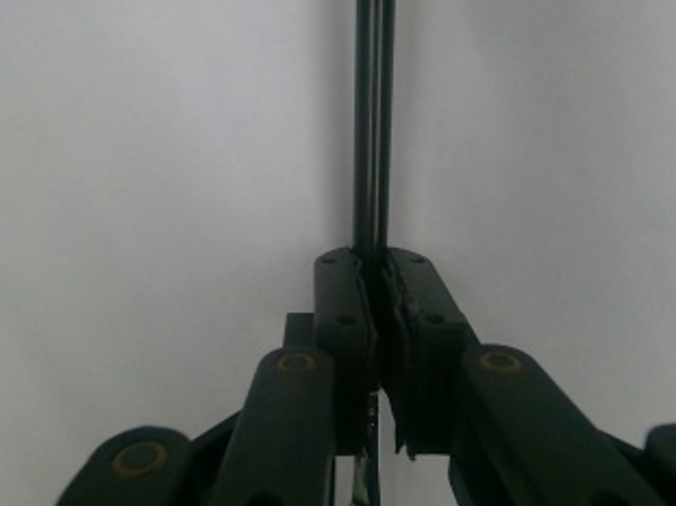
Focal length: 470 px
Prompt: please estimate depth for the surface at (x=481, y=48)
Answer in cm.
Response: 10.7 centimeters.

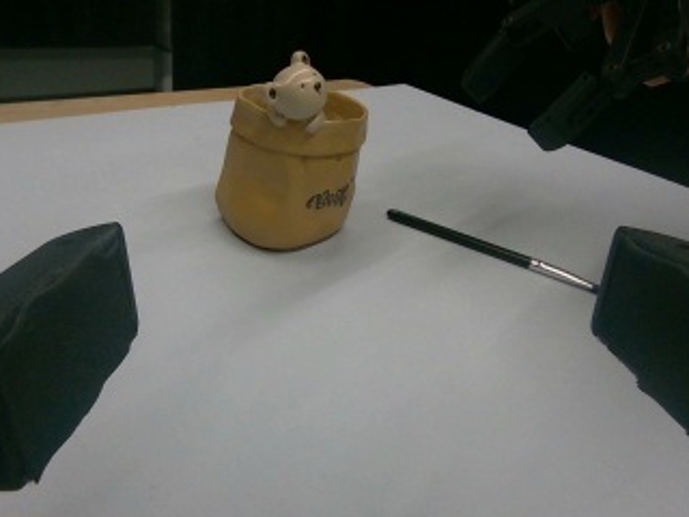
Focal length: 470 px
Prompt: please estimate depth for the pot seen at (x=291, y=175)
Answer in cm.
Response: 24.9 centimeters.

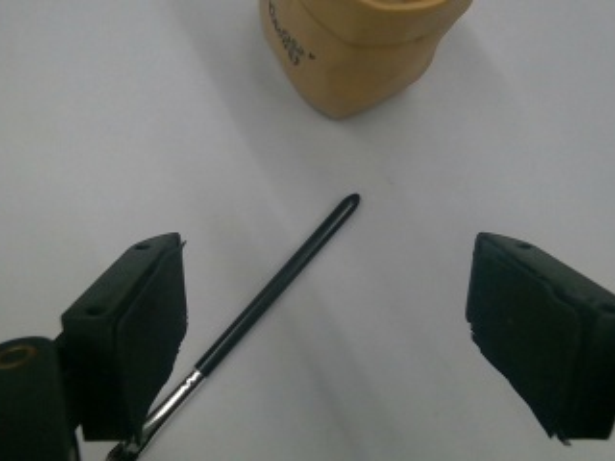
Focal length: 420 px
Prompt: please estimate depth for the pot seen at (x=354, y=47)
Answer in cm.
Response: 14.9 centimeters.

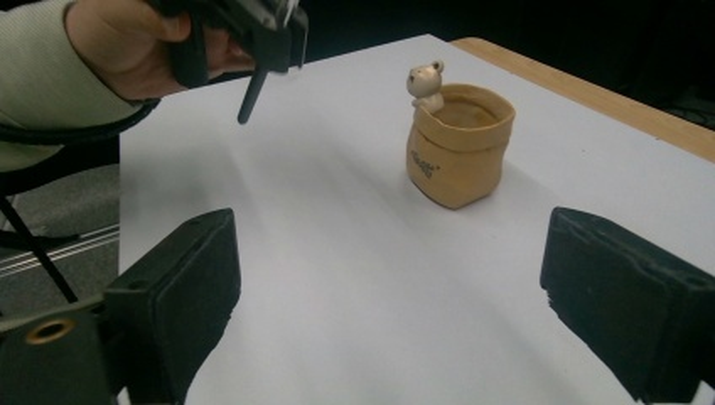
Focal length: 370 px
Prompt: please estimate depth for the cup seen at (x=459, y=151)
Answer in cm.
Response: 27.2 centimeters.

